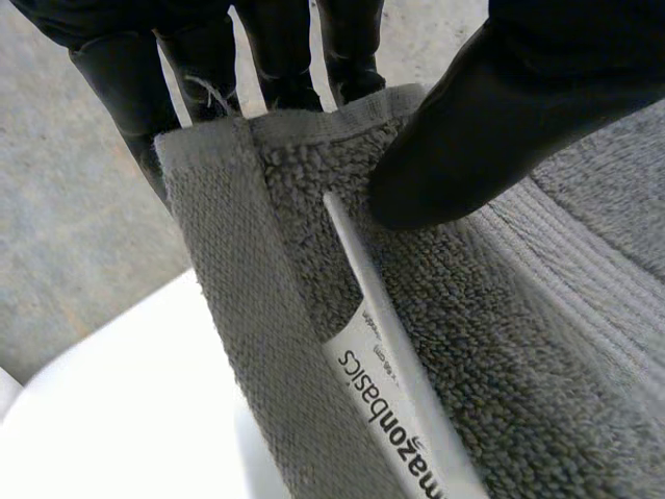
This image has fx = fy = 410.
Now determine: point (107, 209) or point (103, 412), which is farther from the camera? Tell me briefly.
Point (107, 209) lies farther out.
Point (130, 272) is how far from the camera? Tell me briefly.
It's about 20.5 inches away.
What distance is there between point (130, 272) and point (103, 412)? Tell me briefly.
They're about 9.9 inches apart.
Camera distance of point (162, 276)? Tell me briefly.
I'd estimate 21.1 inches.
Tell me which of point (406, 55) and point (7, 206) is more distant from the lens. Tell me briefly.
I think point (406, 55).
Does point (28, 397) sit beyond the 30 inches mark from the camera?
nope
